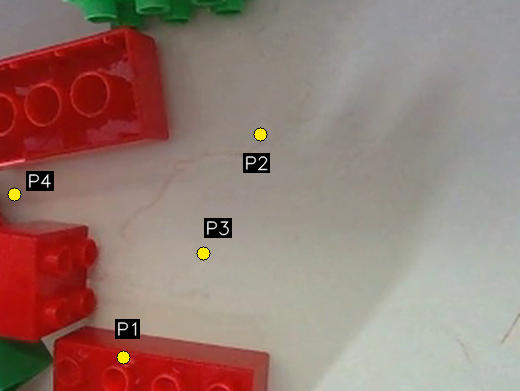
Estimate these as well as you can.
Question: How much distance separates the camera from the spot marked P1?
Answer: 19.2 cm

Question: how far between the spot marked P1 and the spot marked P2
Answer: 7.7 cm

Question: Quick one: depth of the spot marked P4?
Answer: 22.1 cm

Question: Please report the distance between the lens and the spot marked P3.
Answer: 20.6 cm

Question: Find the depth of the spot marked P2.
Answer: 19.9 cm

